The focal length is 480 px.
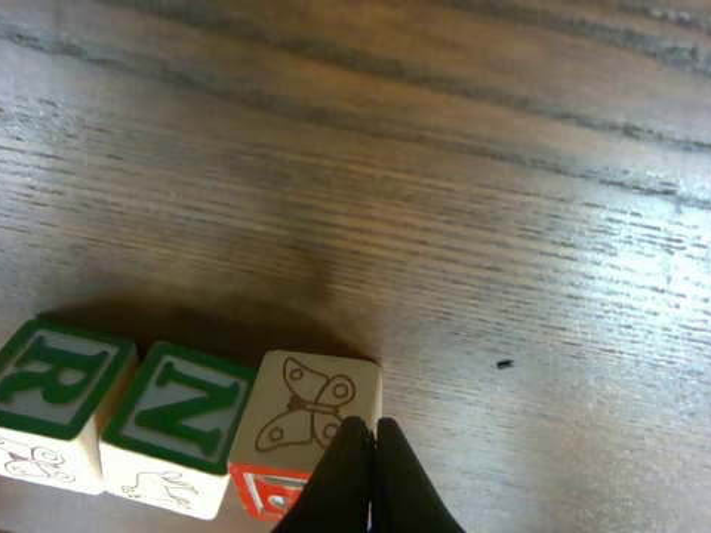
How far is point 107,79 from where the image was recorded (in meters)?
0.080

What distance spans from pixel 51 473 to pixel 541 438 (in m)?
0.128

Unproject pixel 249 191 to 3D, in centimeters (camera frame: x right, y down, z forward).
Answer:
(-2.0, -1.4, 9.1)

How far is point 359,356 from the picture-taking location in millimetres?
119

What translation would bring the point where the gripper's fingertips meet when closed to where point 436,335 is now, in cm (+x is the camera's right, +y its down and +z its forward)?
(1.6, -1.9, 1.5)

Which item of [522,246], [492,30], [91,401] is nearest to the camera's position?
[492,30]

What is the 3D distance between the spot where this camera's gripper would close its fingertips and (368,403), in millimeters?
15

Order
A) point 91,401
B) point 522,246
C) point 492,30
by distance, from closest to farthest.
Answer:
point 492,30
point 522,246
point 91,401

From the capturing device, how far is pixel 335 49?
71mm

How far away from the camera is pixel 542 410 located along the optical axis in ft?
0.402

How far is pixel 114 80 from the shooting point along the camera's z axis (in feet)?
0.264

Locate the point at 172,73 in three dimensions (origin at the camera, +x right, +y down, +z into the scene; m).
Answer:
(-0.029, -0.031, 0.078)

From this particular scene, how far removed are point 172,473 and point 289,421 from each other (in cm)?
3.0

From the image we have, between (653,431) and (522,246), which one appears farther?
(653,431)

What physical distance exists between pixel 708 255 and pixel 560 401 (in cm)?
5.1

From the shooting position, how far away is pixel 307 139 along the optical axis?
0.082 meters

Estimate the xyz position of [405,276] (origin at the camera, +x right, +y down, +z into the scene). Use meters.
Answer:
(0.010, 0.002, 0.099)

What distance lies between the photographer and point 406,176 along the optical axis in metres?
0.084

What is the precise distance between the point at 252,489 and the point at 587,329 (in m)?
0.081

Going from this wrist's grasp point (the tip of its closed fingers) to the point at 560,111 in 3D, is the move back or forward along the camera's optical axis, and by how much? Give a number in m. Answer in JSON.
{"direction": "back", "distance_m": 0.023}

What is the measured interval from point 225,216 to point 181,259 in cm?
1.8

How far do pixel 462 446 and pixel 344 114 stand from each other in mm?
104

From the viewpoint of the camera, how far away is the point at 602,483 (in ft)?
0.466

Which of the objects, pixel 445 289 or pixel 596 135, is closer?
pixel 596 135

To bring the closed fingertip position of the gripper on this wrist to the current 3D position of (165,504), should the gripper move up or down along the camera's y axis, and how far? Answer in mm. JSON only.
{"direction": "down", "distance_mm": 26}

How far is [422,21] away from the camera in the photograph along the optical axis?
0.067m

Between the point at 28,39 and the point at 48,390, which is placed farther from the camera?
the point at 48,390
